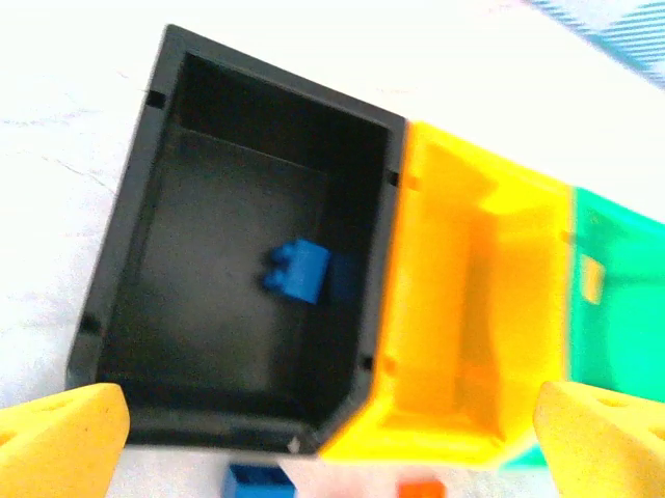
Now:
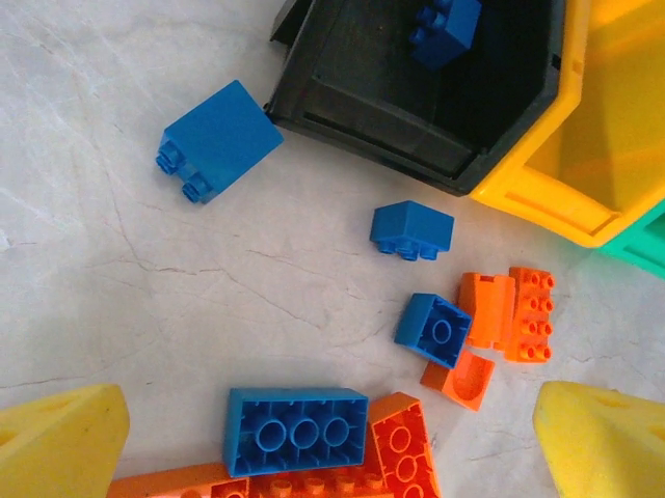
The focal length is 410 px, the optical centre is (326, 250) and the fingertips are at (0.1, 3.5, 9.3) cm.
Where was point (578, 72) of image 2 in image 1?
[391, 373]
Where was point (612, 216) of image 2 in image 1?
[495, 443]
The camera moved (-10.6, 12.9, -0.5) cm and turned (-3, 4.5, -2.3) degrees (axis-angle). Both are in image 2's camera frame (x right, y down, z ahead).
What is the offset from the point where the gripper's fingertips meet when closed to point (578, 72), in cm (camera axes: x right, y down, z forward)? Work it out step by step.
In image 1: (391, 373)
Lens distortion: small
With the camera's turn undone = (391, 373) rotated by (3, -4.5, 2.3) degrees = (353, 351)
Shift in y = 351 - 72 = 279 px
Pixels from centre = 351 - 250 = 101 px
Depth = (focal length * move down - pixels from centre * move ahead) / shift = (410 * 12.9 - 101 * (-0.5)) / 279 = (5289 - (-50.5)) / 279 = 5339.5 / 279 = 19.1 cm
Right of the camera ≈ 11.9 cm
Down from the camera ≈ -8.5 cm
From the fingertips = (right, down, depth) - fingertips = (11.9, -8.5, 19.1) - (0.1, 3.5, 9.3) = (11.8, -12.0, 9.8) cm
Would the fingertips close on that exact spot? no
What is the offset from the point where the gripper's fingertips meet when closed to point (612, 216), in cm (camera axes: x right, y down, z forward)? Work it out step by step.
In image 1: (495, 443)
Lens distortion: small
With the camera's turn undone = (495, 443) rotated by (3, -4.5, 2.3) degrees = (448, 418)
Shift in y = 418 - 216 = 202 px
Pixels from centre = 418 - 250 = 168 px
Depth = (focal length * move down - pixels from centre * move ahead) / shift = (410 * 12.9 - 168 * (-0.5)) / 202 = (5289 - (-84)) / 202 = 5373 / 202 = 26.6 cm
Right of the camera ≈ 18.8 cm
Down from the camera ≈ -2.2 cm
From the fingertips = (right, down, depth) - fingertips = (18.8, -2.2, 26.6) - (0.1, 3.5, 9.3) = (18.7, -5.7, 17.3) cm
Would the fingertips close on that exact spot? no
